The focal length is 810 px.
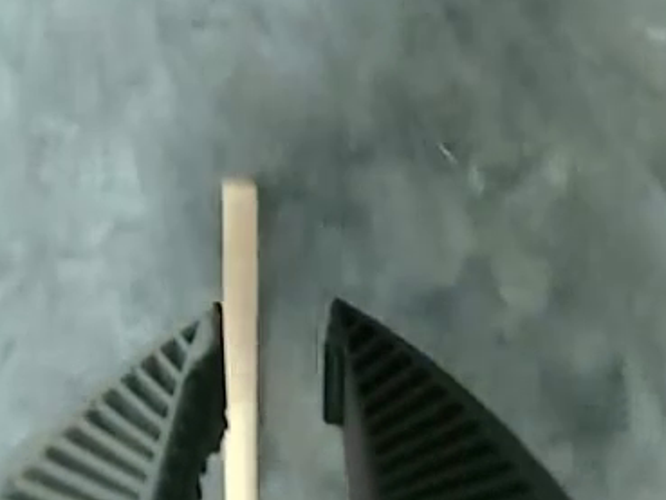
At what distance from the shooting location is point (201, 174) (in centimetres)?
14.1

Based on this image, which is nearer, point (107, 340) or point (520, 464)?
point (520, 464)

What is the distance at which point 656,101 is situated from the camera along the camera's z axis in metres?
0.146

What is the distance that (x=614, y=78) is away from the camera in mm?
145

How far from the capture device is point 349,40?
0.461ft

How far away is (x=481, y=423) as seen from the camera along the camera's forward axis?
103 millimetres

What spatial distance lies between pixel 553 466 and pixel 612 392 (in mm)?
18

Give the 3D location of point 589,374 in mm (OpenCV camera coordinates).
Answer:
(47, 23, 152)

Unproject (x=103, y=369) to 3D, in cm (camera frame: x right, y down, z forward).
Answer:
(-4.1, 2.1, 14.5)

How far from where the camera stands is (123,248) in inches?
5.59

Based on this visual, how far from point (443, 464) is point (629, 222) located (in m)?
0.073

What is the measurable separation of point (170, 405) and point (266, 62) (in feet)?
0.207

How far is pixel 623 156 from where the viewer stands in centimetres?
14.7

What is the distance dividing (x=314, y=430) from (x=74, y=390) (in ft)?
0.143

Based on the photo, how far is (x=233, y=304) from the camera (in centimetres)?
14.4

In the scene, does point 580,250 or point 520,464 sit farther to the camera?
point 580,250

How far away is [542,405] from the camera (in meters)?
0.152

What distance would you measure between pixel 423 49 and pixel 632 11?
0.038m

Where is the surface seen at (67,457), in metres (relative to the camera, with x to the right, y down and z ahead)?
(-0.031, 0.024, 0.096)
